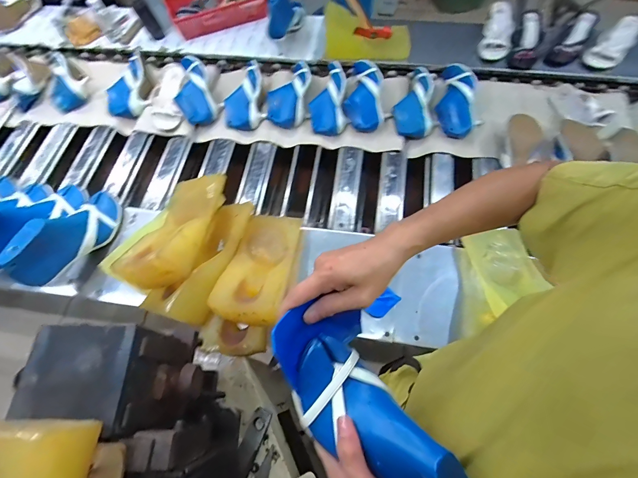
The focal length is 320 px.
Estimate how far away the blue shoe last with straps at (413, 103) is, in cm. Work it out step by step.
Endpoints: (417, 67), (414, 139)
Actual size ≈ 21.6 cm
Size in the image = √((417 - 414)² + (139 - 67)²) = 72 px
Distance = focal length × actual size / size in the image = 320 × 21.6 / 72 = 96.0 cm
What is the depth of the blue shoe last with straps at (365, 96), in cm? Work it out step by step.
Endpoints: (361, 60), (363, 132)
Actual size ≈ 21.5 cm
Size in the image = √((363 - 361)² + (132 - 60)²) = 72 px
Distance = focal length × actual size / size in the image = 320 × 21.5 / 72 = 95.6 cm
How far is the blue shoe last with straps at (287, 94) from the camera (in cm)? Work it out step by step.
Endpoints: (298, 62), (285, 128)
Actual size ≈ 20.8 cm
Size in the image = √((298 - 285)² + (128 - 62)²) = 67 px
Distance = focal length × actual size / size in the image = 320 × 20.8 / 67 = 99.3 cm
